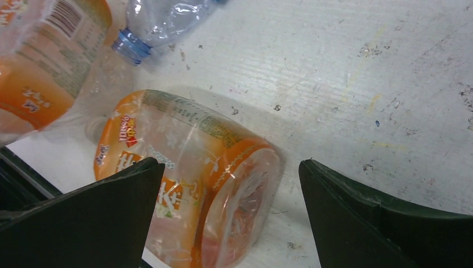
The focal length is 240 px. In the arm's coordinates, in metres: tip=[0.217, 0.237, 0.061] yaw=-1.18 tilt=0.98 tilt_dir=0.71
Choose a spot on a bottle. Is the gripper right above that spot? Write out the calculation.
Bottle: at (222, 172)
Where the gripper would land: (229, 163)
Offset right in the image ≈ -0.004 m
Offset up in the image ≈ -0.006 m
Image right, in the arm's axes = (cos(yaw), sin(yaw)) = (cos(-1.18), sin(-1.18)) = (0.381, -0.925)
Image up, in the arm's axes = (-sin(yaw), cos(yaw)) = (0.925, 0.381)
Move = offset right × image right + offset up × image up = -0.004 × (0.381, -0.925) + (-0.006) × (0.925, 0.381) = (-0.007, 0.001) m
New position = tip + move = (0.217, 0.237) + (-0.007, 0.001) = (0.210, 0.238) m
Length of the move = √((-0.007)² + 0.001²) = 0.007 m
Lined up (within 0.02 m)? 0.007 < 0.02, so yes
